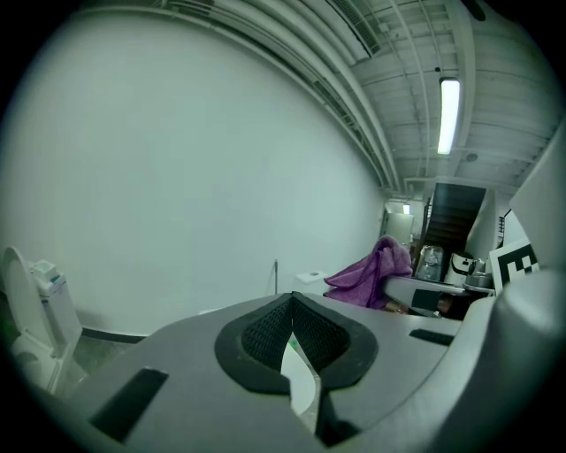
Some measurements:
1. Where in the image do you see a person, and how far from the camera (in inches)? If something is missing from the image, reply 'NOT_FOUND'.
NOT_FOUND
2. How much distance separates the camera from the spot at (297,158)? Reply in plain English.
About 47.6 inches.
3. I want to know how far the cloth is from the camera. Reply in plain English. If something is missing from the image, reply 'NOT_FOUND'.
Its depth is about 6.1 inches.
